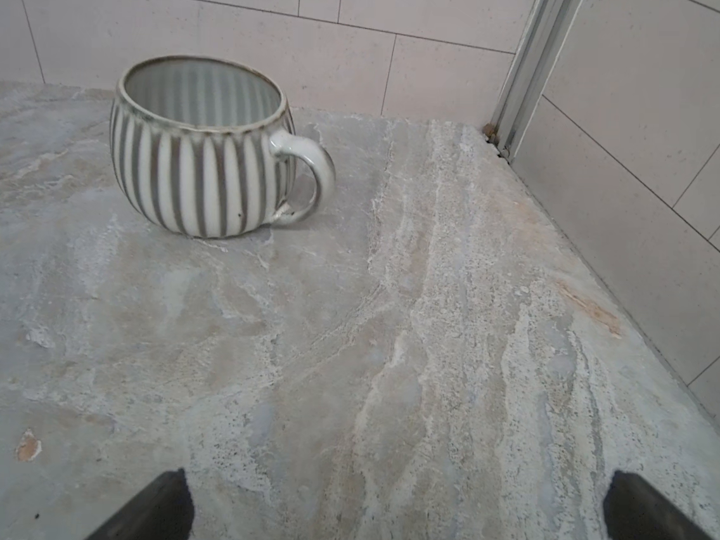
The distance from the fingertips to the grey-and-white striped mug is 183 mm.
